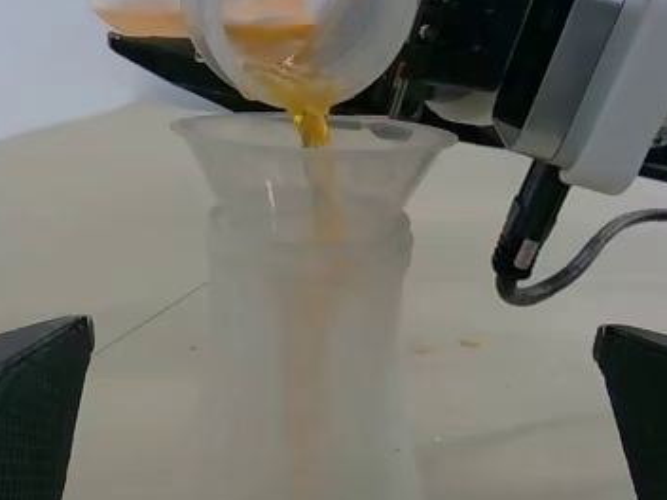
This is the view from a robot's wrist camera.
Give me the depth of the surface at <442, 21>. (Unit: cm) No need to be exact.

That's 18 cm.

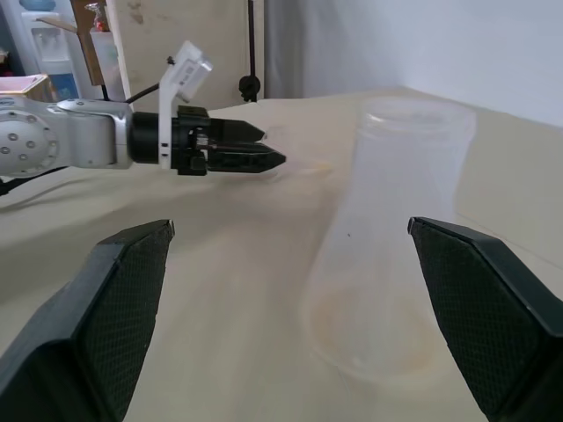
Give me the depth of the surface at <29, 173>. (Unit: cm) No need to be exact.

That's 28 cm.

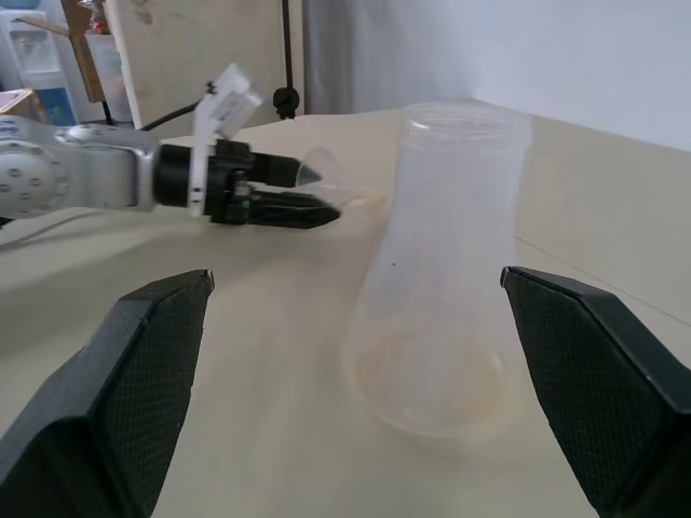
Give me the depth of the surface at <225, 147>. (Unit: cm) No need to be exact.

That's 31 cm.

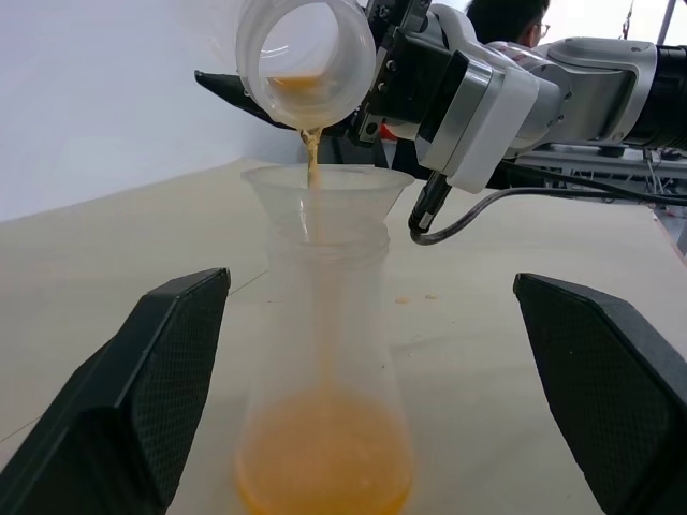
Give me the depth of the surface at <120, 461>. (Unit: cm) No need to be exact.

That's 6 cm.

